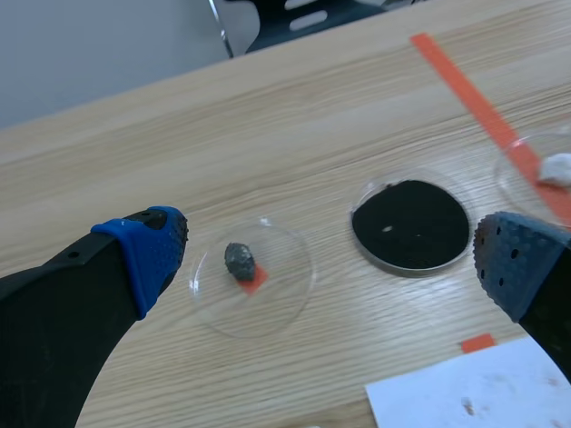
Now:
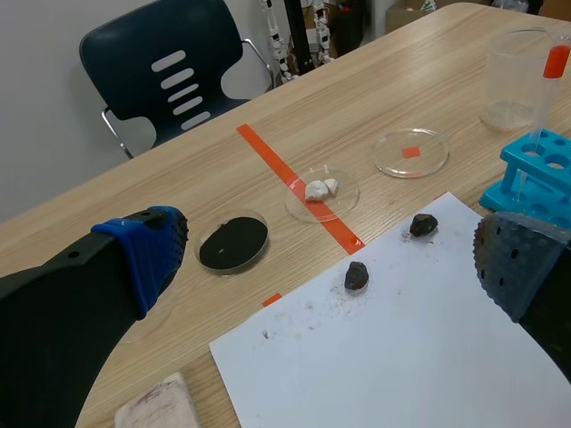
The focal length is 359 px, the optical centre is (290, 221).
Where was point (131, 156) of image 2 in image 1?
[231, 51]
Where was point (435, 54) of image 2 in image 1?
out of view
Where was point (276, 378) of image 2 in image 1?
out of view
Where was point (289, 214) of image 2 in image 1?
[504, 196]
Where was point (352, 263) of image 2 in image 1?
out of view
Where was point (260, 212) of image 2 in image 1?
[453, 180]
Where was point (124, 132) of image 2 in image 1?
[227, 16]
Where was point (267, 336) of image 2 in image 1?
[471, 410]
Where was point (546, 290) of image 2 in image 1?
on the gripper
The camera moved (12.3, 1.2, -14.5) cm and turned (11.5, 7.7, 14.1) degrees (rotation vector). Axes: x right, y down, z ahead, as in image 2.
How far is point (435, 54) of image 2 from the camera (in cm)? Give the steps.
In image 1: out of view, so can't triangulate
Depth ≈ 61.6 cm
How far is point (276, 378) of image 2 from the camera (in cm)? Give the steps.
In image 1: out of view, so can't triangulate
Depth ≈ 30.5 cm
